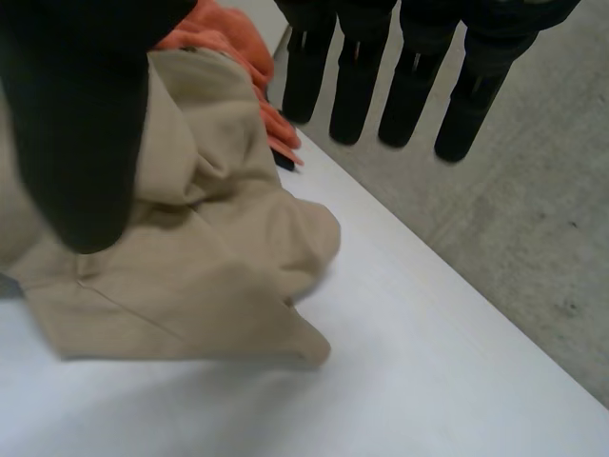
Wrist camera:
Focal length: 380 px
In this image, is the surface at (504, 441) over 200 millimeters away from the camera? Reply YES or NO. YES.
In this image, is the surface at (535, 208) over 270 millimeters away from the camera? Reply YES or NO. YES.
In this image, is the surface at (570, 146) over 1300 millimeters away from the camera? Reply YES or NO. NO.
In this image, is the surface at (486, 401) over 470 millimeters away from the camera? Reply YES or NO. NO.
